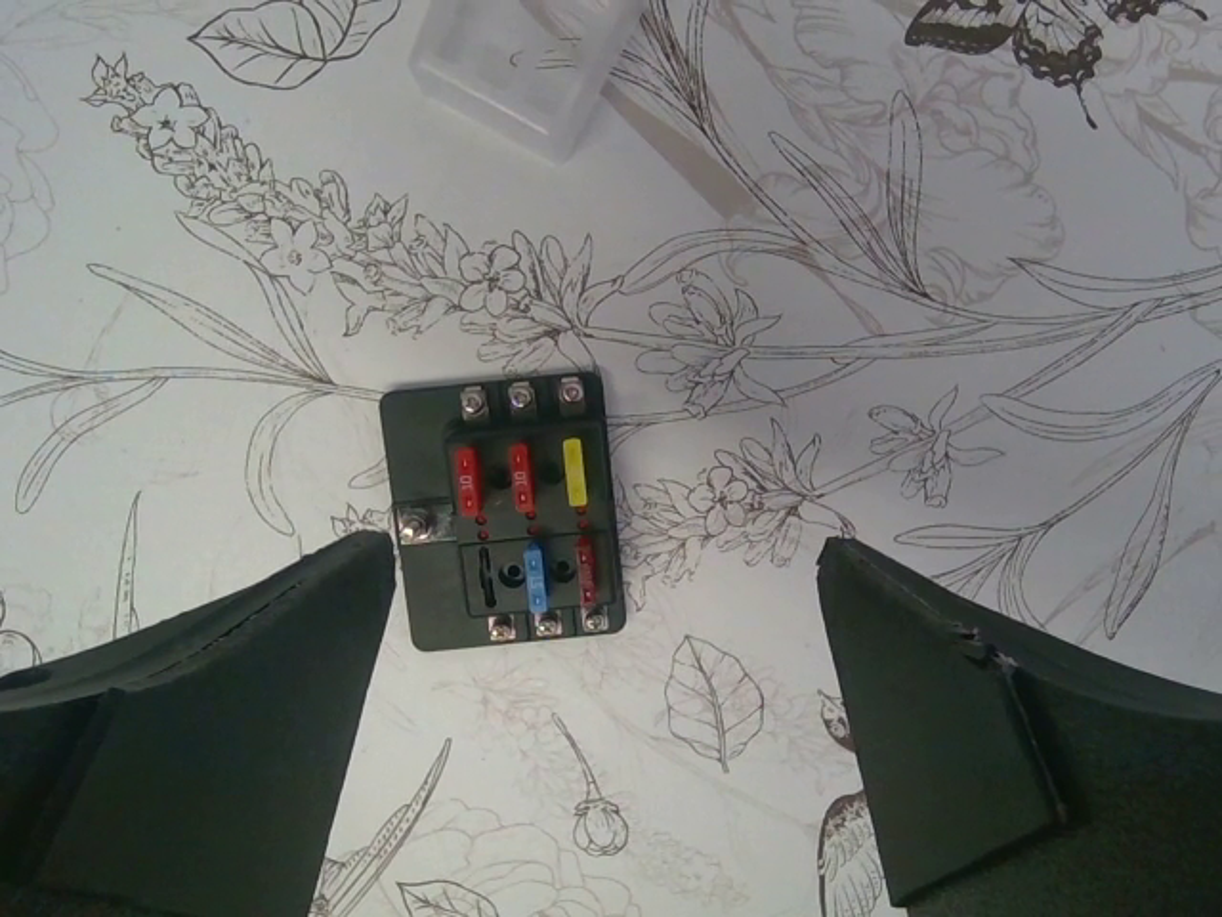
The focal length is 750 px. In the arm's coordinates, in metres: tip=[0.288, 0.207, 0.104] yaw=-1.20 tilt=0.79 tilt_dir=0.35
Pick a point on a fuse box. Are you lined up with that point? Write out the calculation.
Fuse box: pixel (499, 467)
Spot straight below the gripper: (592, 501)
Offset right in the image: about -0.027 m
Offset up in the image: about 0.010 m
Image right, in the arm's axes = (cos(yaw), sin(yaw)) = (cos(-1.20), sin(-1.20)) = (0.362, -0.932)
Image up, in the arm's axes = (-sin(yaw), cos(yaw)) = (0.932, 0.362)
Move = offset right * image right + offset up * image up = -0.027 * (0.362, -0.932) + 0.010 * (0.932, 0.362) = (0.000, 0.029) m
Target = tip + move = (0.288, 0.207) + (0.000, 0.029) = (0.288, 0.236) m
Distance to move = sqrt(0.000^2 + 0.029^2) = 0.029 m
Lined up (within 0.02 m)? 0.029 >= 0.02, so no
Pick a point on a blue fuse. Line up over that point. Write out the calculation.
Blue fuse: pixel (537, 574)
Spot straight below the gripper: (592, 501)
Offset right in the image: about -0.016 m
Offset up in the image: about -0.021 m
Image right, in the arm's axes = (cos(yaw), sin(yaw)) = (cos(-1.20), sin(-1.20)) = (0.362, -0.932)
Image up, in the arm's axes = (-sin(yaw), cos(yaw)) = (0.932, 0.362)
Move = offset right * image right + offset up * image up = -0.016 * (0.362, -0.932) + (-0.021) * (0.932, 0.362) = (-0.025, 0.007) m
Target = tip + move = (0.288, 0.207) + (-0.025, 0.007) = (0.263, 0.214) m
Distance to move = sqrt((-0.025)^2 + 0.007^2) = 0.026 m
Lined up already (within 0.02 m)? 0.026 >= 0.02, so no
